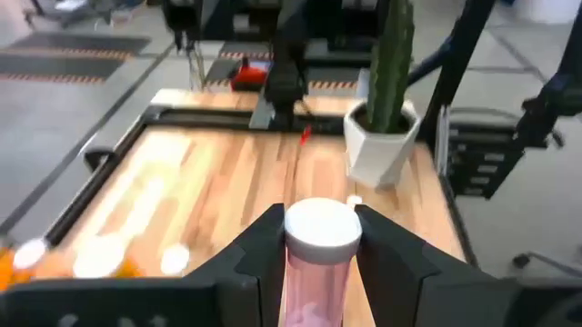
Prompt: Please report the distance between the lens and the spot at pixel (295,139). Answer in a sentence.
Response: The spot at pixel (295,139) is at a depth of 0.73 meters.

Prompt: Estimate the camera's range to the spot at pixel (184,84). Answer in a sentence.
Response: The camera sees the spot at pixel (184,84) at a depth of 2.52 meters.

Prompt: Tell me the distance from the viewpoint to the spot at pixel (475,66). Answer in a sentence.
Response: From the lens, the spot at pixel (475,66) is about 2.69 meters away.

